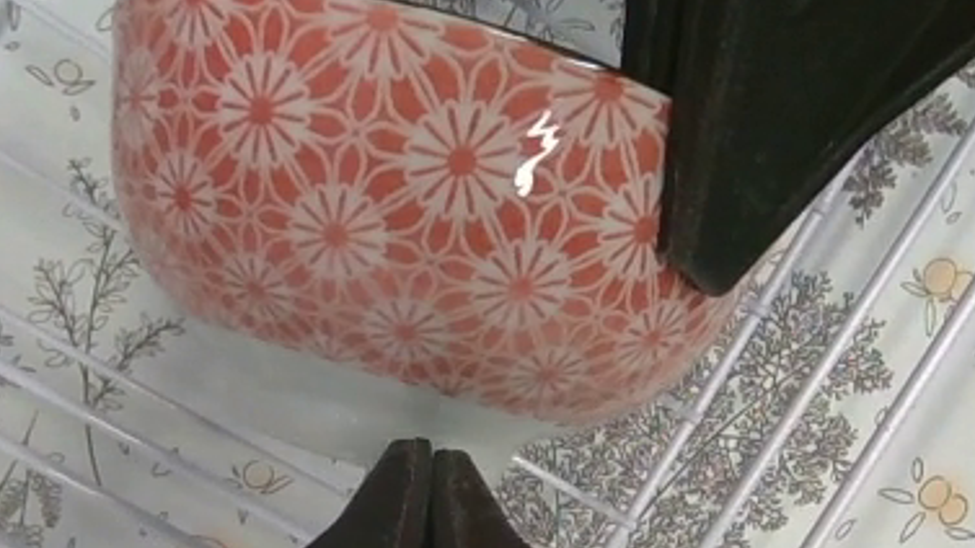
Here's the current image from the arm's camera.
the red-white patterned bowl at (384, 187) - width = 46 millimeters
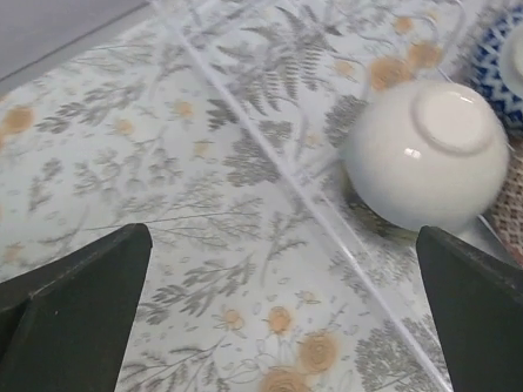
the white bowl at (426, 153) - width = 104 millimeters
